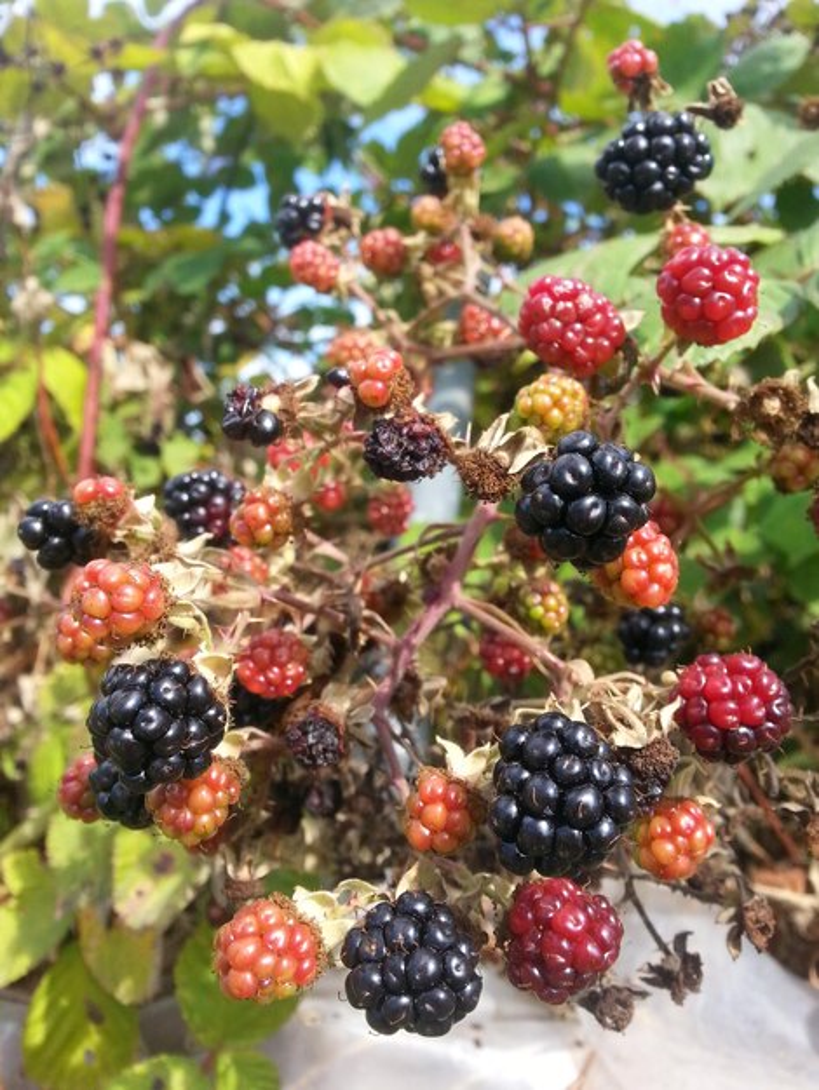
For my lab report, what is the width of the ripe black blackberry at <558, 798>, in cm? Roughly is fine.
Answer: Approximately 2 cm
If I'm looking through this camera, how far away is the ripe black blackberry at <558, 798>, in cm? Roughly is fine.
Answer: Approximately 21 cm
